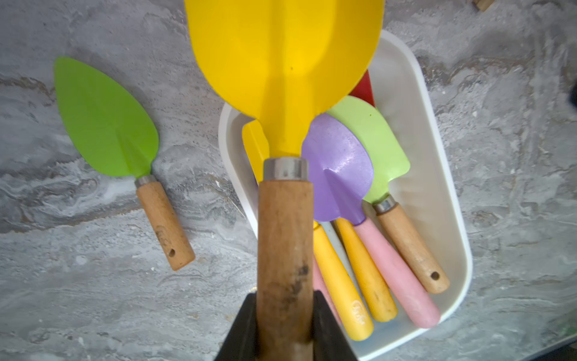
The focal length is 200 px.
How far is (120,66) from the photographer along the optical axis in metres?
0.189

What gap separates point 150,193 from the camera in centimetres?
18.5

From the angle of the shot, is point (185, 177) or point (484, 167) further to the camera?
point (484, 167)

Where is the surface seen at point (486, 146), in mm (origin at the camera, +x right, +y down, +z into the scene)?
(239, -42, 237)

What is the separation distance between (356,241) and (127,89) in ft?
0.835

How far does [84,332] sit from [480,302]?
0.473 metres

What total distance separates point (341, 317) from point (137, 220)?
21.8 centimetres

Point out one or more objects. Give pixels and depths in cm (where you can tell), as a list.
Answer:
- storage box [430, 203]: 18.4 cm
- green leaf-shaped shovel [106, 119]: 18.3 cm
- pale green shovel [371, 137]: 17.1 cm
- yellow shovel [281, 62]

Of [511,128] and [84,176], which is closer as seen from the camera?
[84,176]

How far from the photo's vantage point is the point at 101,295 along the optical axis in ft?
0.695

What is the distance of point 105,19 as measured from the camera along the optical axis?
183 mm

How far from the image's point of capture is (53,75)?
0.185 metres

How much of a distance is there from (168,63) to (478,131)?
34.2 centimetres

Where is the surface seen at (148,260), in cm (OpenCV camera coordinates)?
(-14.2, 7.5, 21.3)

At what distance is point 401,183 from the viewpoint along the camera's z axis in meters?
0.206

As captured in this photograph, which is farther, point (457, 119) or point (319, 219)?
point (457, 119)

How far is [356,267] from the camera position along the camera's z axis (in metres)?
0.188

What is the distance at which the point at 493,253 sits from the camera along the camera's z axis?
0.841 feet
